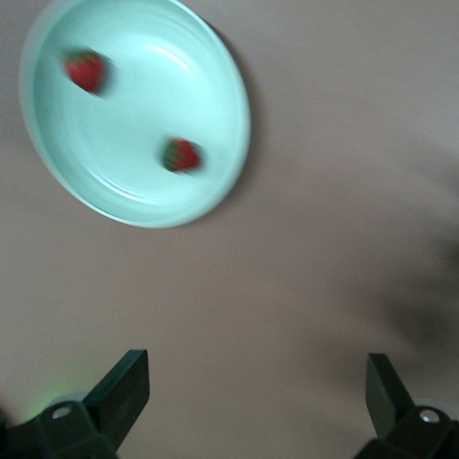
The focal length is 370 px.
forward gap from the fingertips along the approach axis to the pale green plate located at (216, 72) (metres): 0.164
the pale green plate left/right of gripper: left
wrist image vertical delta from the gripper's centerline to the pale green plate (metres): up by 0.185
